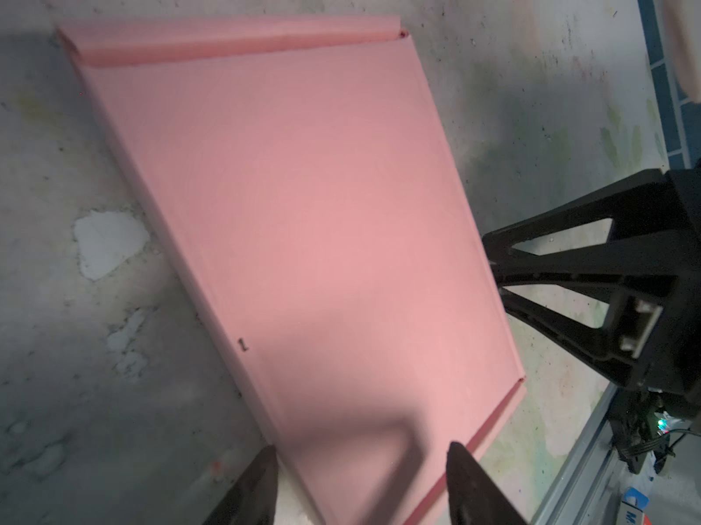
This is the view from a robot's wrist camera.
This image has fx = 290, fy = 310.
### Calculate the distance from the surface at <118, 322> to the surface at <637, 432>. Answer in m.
The distance is about 0.412 m.

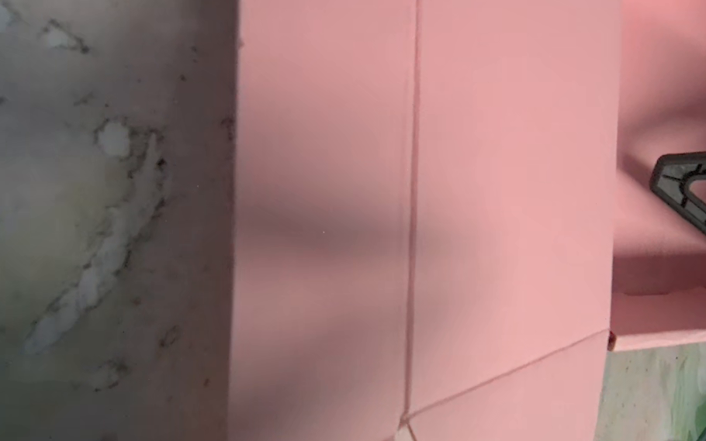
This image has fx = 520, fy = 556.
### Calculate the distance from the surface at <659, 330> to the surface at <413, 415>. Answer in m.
The distance is about 0.130 m.

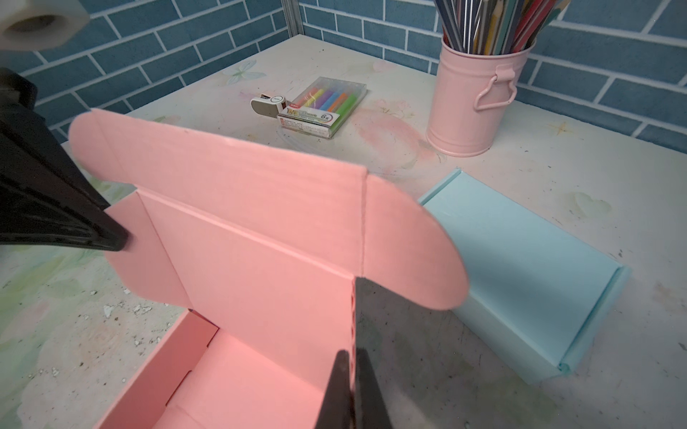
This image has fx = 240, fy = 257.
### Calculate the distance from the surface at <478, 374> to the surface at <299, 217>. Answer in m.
The distance is about 0.196 m.

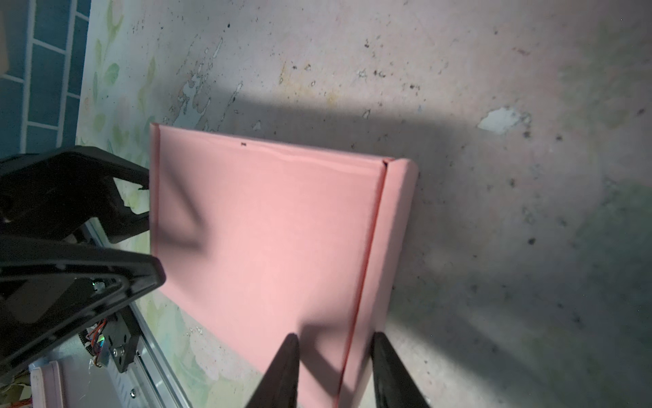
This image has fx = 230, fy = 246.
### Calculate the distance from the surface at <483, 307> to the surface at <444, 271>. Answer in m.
The distance is about 0.020 m.

